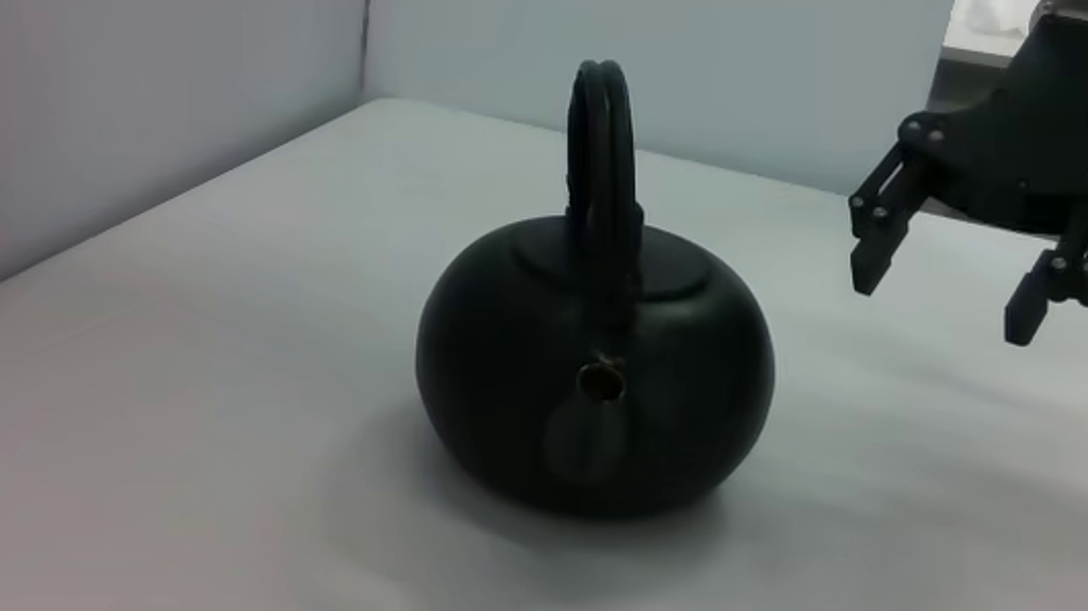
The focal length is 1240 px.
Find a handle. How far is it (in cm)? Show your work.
Position in the image: (605, 218)
Edges: (604, 64), (604, 300)
Apparent size = 300 - 64 = 236 px
Physical size ≈ 8.3 cm
Distance from the camera = focal length · physical size / apparent size = 1240 · 8.3 / 236 = 43.6 cm
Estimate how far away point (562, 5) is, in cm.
86.6
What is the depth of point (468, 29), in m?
0.889
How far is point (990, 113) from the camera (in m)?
0.463
